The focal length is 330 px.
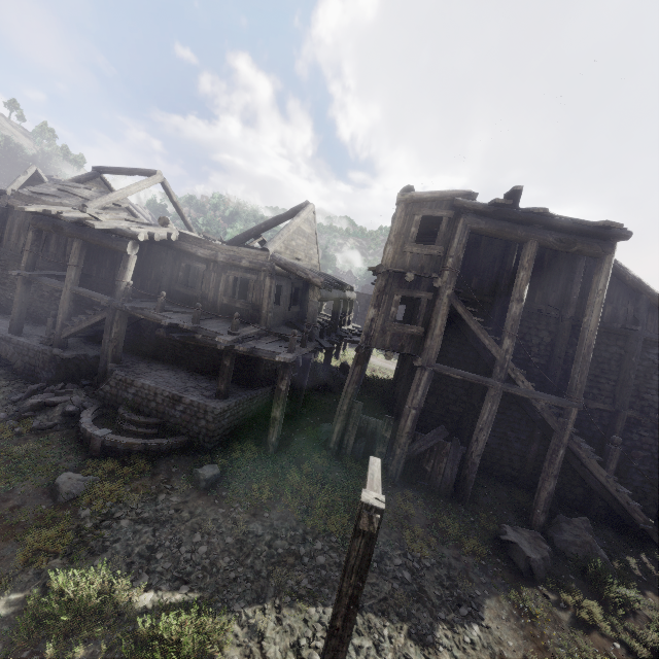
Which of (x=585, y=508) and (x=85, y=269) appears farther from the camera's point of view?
(x=85, y=269)

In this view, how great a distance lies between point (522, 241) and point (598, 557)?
31.2 feet

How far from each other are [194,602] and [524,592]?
7997mm

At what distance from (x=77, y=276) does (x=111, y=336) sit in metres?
2.91

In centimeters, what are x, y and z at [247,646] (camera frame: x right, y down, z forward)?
(-154, 595, 619)

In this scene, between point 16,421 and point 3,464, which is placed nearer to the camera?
point 3,464

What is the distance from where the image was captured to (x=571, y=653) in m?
7.30

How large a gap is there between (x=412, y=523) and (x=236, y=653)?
5.61 metres

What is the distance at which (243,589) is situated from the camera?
7.12 m

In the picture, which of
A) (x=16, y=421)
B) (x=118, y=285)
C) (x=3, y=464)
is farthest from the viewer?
(x=118, y=285)

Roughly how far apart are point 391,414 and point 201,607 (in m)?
10.7

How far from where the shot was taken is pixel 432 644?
6.89 metres

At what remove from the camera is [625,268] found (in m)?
12.0

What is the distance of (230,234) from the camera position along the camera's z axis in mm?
52031

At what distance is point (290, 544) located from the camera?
8.35 metres

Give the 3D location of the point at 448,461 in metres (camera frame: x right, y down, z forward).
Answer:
(4.01, 4.46, 11.12)

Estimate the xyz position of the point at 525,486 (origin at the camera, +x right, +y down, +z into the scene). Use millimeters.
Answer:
(7553, 6046, 12688)

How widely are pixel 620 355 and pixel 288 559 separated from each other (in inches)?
524

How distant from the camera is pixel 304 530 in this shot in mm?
8797

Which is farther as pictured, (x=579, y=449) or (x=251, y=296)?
(x=251, y=296)

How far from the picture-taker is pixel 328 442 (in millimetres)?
11938

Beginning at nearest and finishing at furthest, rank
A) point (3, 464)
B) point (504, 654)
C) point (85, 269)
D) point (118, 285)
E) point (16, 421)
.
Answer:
point (504, 654), point (3, 464), point (16, 421), point (118, 285), point (85, 269)

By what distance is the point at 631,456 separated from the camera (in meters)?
12.1
